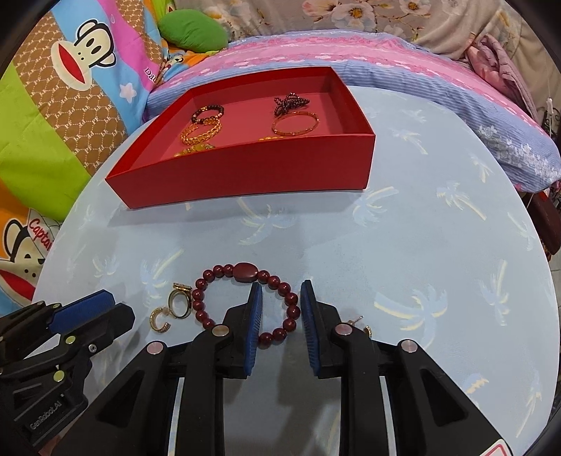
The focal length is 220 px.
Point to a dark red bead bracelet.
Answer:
(245, 273)

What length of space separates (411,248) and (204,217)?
0.162m

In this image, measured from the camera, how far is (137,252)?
6.51 inches

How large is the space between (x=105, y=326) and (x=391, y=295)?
171 millimetres

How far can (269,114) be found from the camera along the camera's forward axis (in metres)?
0.266

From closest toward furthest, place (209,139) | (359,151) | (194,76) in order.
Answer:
(359,151)
(209,139)
(194,76)

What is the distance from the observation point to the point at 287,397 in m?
0.094

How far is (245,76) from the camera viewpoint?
0.907 ft

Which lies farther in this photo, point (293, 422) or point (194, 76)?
point (194, 76)

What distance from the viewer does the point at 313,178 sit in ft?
0.515

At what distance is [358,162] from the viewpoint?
0.461 ft

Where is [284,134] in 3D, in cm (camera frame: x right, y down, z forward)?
(0.3, -11.3, 22.4)

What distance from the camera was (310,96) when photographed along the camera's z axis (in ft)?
0.944

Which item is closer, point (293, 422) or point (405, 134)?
point (293, 422)

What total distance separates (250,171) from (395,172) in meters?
0.127

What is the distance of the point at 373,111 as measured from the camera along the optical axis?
0.796 feet

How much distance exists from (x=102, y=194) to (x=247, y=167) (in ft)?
0.845

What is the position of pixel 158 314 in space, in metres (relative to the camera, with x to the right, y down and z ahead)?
(-0.088, 0.056, 0.131)
